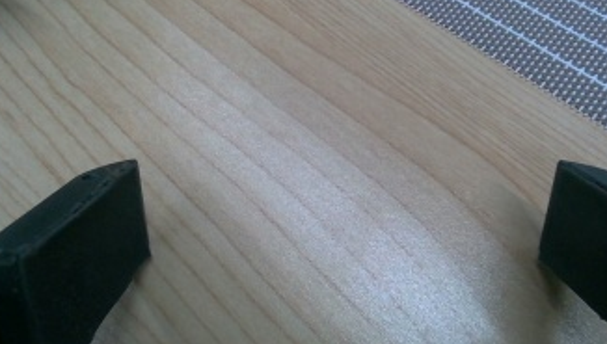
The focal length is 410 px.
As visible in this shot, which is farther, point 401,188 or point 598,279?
point 401,188

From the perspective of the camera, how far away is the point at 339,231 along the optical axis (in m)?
0.098

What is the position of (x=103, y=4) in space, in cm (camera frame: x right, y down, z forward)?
(-6.5, -5.4, 12.9)

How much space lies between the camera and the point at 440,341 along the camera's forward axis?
8.8 cm

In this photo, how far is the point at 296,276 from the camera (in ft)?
0.308

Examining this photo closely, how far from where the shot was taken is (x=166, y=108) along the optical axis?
0.368ft

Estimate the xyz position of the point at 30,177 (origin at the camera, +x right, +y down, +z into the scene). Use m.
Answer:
(-0.070, 0.001, 0.104)

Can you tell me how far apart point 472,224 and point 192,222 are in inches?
2.67

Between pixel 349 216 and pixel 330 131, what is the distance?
0.079 ft

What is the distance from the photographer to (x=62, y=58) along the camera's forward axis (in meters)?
0.120

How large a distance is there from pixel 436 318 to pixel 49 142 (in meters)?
0.107

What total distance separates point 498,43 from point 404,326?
0.286 ft

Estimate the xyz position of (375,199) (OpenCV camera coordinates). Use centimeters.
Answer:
(1.8, 0.7, 10.1)

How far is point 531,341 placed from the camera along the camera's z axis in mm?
88

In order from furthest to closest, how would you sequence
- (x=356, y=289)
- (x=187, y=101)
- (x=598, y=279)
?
(x=187, y=101)
(x=356, y=289)
(x=598, y=279)

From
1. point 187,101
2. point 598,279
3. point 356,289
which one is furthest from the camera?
point 187,101

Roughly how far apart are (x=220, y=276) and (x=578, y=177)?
7.6 cm

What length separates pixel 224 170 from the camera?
4.12 inches

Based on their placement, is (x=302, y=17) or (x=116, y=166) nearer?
(x=116, y=166)

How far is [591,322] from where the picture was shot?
0.294ft

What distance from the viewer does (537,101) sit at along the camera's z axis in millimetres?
112
